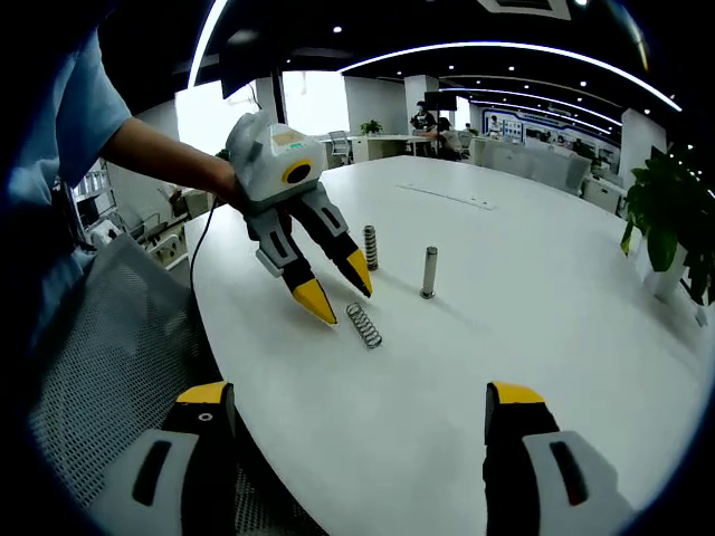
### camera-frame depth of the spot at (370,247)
Approximately 29.0 centimeters.

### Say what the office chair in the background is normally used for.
sitting on

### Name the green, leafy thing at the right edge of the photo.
a potted plant

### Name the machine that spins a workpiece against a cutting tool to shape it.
a lathe

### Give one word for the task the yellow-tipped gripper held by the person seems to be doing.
grasping

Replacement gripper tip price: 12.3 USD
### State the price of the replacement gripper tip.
12.3 USD

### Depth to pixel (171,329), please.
Roughly 20.8 centimeters.

